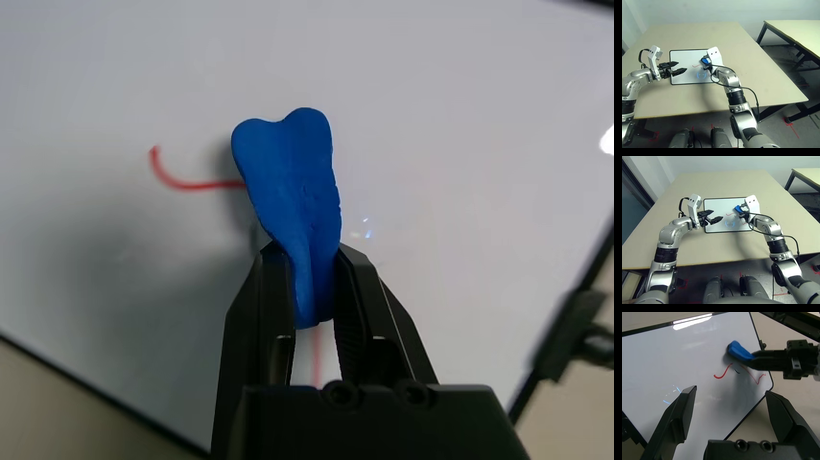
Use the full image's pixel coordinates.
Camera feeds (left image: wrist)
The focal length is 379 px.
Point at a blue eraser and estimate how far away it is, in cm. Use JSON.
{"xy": [291, 198], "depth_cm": 11.6}
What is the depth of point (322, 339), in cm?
15.8
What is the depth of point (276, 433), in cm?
5.8
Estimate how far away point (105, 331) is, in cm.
17.6
